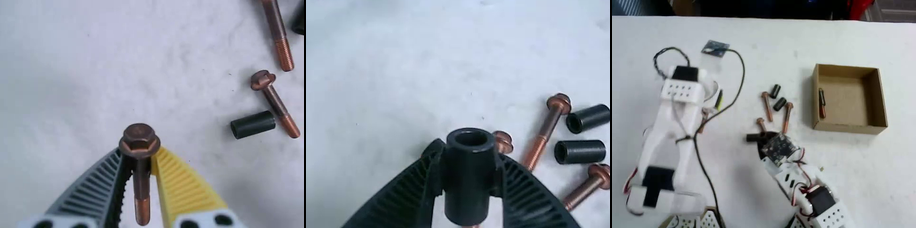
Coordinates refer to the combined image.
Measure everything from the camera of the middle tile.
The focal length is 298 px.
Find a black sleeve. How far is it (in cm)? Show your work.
Position in the image: (469, 182)
Endpoints: (471, 128), (471, 225)
Apparent size = 225 - 128 = 97 px
Real size ≈ 4.2 cm
Distance = focal length * real size / apparent size = 298 * 4.2 / 97 = 12.9 cm
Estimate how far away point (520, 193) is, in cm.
10.2
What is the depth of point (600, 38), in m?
0.347
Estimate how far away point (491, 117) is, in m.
0.242
